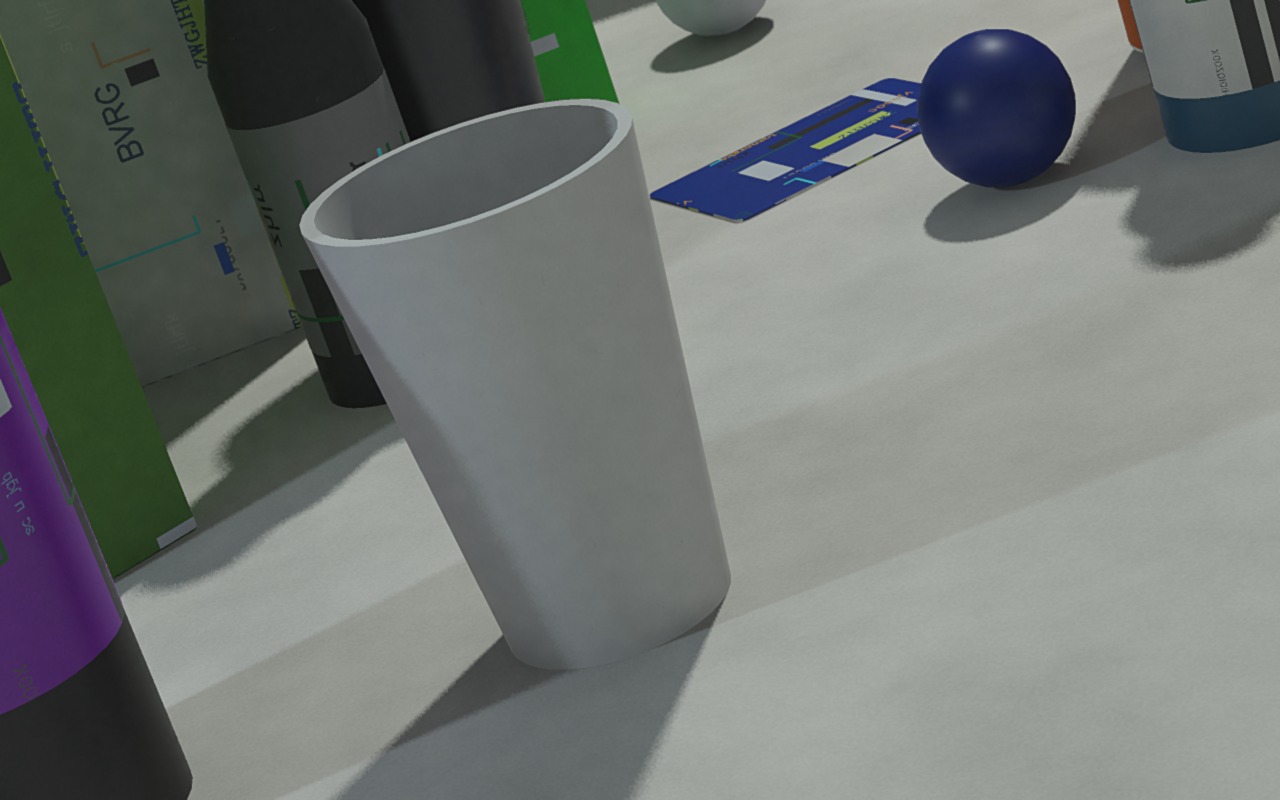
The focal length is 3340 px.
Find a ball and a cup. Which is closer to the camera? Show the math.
Ball: pixel (996, 108), depth ~ 84.2 cm
Cup: pixel (536, 371), depth ~ 65.0 cm
Comparison: 65.0 < 84.2
Answer: cup
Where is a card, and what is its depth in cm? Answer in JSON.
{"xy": [800, 154], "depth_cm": 94.2}
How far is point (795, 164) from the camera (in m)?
0.936
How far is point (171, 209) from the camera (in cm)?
92.4
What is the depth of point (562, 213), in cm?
64.1
